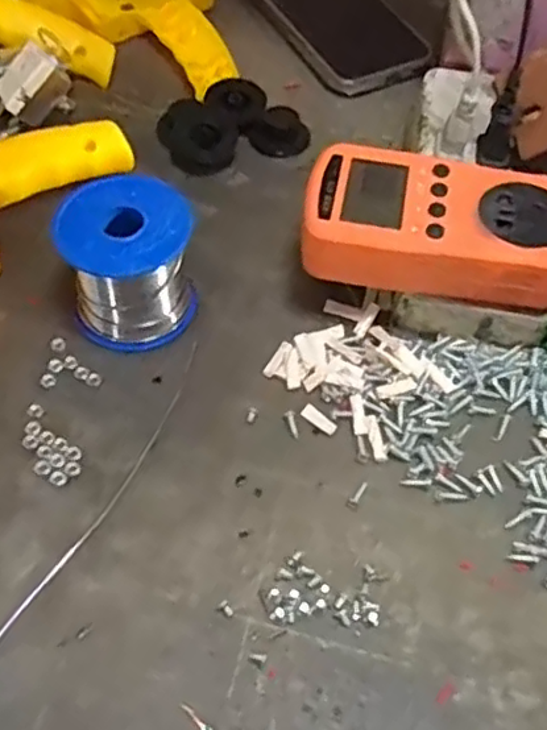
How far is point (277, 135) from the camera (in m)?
0.462
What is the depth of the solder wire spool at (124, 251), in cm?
36.7
